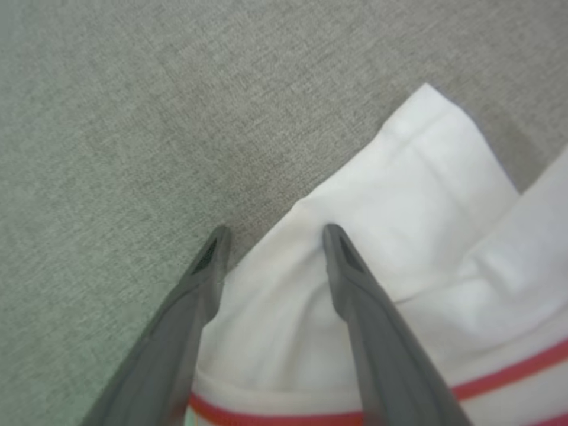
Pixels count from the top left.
I need to know if the spot at pixel x=317, y=128 is closer than 1.6 inches to the camera. Yes or no?
Answer: no
How far does the camera sit from the spot at pixel x=52, y=293 (inches)? Digits only.
Answer: 3.3
Please estimate how far the spot at pixel x=317, y=128 lies from the spot at pixel x=351, y=94. Use inches. Digits only.
Answer: 0.6
Where along the depth axis is the spot at pixel x=84, y=276, counting from the camera (inches)? Digits only.
Answer: 3.3
Let me know the depth of the spot at pixel x=154, y=264. Use inches. Digits only.
Answer: 3.4
depth from camera for the spot at pixel x=150, y=241
Use inches. Digits only.
Answer: 3.4
